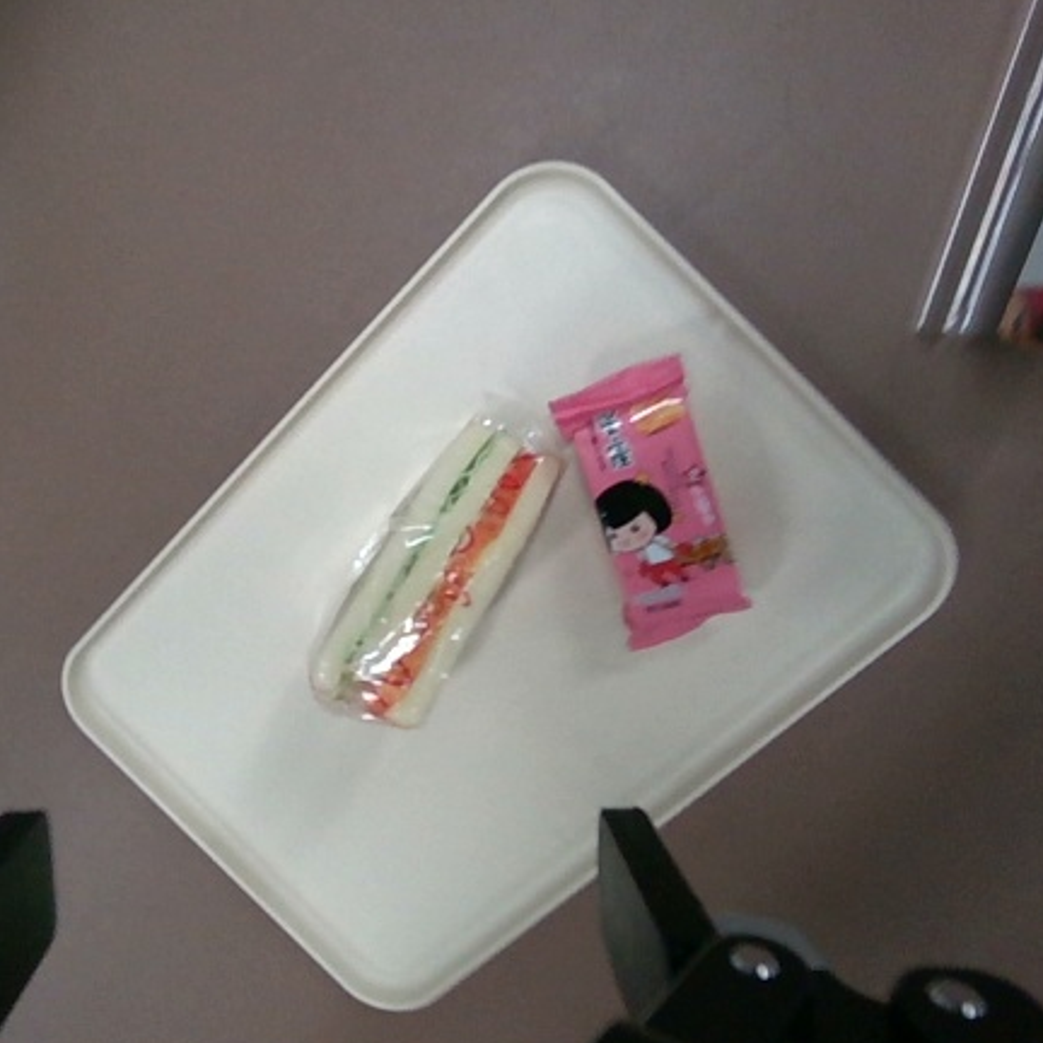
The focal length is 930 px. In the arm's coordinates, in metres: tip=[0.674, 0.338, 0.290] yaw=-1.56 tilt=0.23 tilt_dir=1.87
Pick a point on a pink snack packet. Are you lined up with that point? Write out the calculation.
Pink snack packet: at (631, 430)
Where the gripper would land: (506, 503)
Gap right in the image ≈ 0.052 m
Gap up in the image ≈ 0.032 m
Image right, in the arm's axes = (cos(yaw), sin(yaw)) = (cos(-1.56), sin(-1.56)) = (0.011, -1.000)
Image up, in the arm's axes = (-sin(yaw), cos(yaw)) = (1.000, 0.011)
Move = gap right × image right + gap up × image up = 0.052 × (0.011, -1.000) + 0.032 × (1.000, 0.011) = (0.033, -0.052) m
Target = tip + move = (0.674, 0.338) + (0.033, -0.052) = (0.707, 0.286) m
Distance to move = √(0.033² + (-0.052)²) = 0.062 m
Lined up (within 0.02 m)? 0.062 ≥ 0.02, so no
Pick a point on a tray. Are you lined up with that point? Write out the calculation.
Tray: at (406, 853)
Where the gripper would land: (506, 503)
Gap right in the image ≈ -0.054 m
Gap up in the image ≈ -0.194 m
Image right, in the arm's axes = (cos(yaw), sin(yaw)) = (cos(-1.56), sin(-1.56)) = (0.011, -1.000)
Image up, in the arm's axes = (-sin(yaw), cos(yaw)) = (1.000, 0.011)
Move = gap right × image right + gap up × image up = -0.054 × (0.011, -1.000) + (-0.194) × (1.000, 0.011) = (-0.195, 0.052) m
Target = tip + move = (0.674, 0.338) + (-0.195, 0.052) = (0.479, 0.390) m
Distance to move = √((-0.195)² + 0.052²) = 0.202 m
Lined up (within 0.02 m)? 0.202 ≥ 0.02, so no
